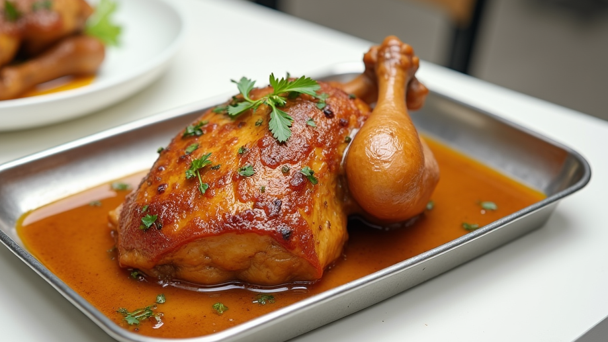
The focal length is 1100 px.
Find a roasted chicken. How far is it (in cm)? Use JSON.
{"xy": [280, 183], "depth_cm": 53.7}
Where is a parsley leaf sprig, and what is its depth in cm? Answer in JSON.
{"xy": [274, 101], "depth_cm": 57.0}
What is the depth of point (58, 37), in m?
0.77
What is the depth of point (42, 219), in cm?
59.8
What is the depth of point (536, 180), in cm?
64.2
